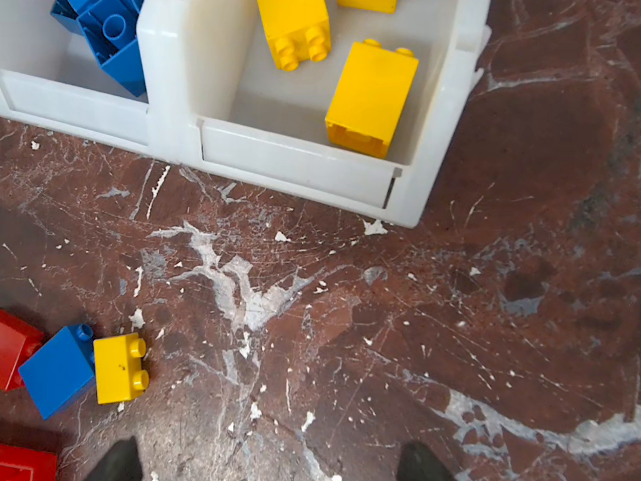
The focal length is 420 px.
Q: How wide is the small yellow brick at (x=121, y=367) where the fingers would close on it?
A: 2.5 centimeters.
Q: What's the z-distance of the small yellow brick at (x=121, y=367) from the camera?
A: 22.7 centimeters.
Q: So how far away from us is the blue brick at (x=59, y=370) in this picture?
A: 23.4 centimeters.
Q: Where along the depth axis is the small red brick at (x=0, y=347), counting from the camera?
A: 24.4 centimeters.
